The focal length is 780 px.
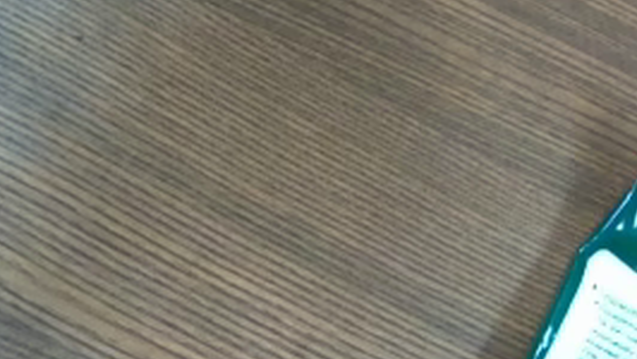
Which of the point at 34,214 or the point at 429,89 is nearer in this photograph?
the point at 34,214

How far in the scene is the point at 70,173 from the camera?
8.13 inches

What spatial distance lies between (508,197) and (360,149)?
0.05 m

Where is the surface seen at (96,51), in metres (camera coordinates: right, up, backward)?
(-0.061, 0.035, -0.209)

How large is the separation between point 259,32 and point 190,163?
42mm

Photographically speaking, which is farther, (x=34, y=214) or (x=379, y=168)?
(x=379, y=168)

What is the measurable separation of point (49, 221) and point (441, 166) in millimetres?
111

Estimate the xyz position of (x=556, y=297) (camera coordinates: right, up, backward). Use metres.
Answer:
(0.070, -0.035, -0.234)

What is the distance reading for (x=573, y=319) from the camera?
229 mm

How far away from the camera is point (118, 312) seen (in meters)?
0.21

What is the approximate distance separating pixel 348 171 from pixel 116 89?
0.225 ft

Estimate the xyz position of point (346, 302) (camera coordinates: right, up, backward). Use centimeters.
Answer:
(0.7, -3.5, -22.1)

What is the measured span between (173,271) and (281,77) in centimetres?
6.2

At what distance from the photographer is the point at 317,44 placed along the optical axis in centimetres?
22.2

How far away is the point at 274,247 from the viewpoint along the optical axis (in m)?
0.22

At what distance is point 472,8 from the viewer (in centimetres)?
23.2

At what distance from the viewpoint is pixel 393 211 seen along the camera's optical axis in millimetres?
225

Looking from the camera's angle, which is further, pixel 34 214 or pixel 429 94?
pixel 429 94

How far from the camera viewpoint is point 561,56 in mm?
238

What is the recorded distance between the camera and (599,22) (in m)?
0.24

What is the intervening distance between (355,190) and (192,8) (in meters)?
0.07
